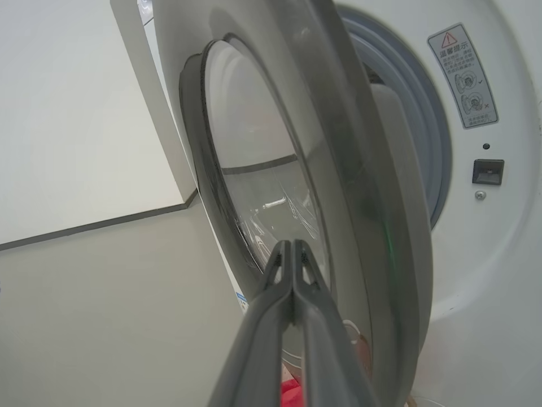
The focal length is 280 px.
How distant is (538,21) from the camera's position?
155mm

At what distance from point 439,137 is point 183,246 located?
43.53 inches

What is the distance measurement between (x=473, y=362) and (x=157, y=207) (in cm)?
156.3

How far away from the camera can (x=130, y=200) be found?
1.543 meters

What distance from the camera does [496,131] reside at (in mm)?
205

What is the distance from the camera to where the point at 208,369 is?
0.633 metres

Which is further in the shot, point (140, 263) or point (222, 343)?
point (140, 263)

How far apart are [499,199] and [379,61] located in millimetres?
157

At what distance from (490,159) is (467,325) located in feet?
0.570

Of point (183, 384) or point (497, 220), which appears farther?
point (183, 384)

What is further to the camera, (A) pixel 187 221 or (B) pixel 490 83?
(A) pixel 187 221

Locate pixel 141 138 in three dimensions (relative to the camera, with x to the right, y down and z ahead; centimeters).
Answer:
(-66.1, -33.2, 144.3)

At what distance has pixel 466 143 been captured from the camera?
224mm

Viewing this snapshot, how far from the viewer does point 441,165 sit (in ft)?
0.802

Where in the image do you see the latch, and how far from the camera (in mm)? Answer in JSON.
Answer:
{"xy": [487, 171], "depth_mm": 220}

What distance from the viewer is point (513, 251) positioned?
219 mm

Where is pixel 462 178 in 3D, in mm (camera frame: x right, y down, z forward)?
(169, -22, 238)

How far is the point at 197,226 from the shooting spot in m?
1.336
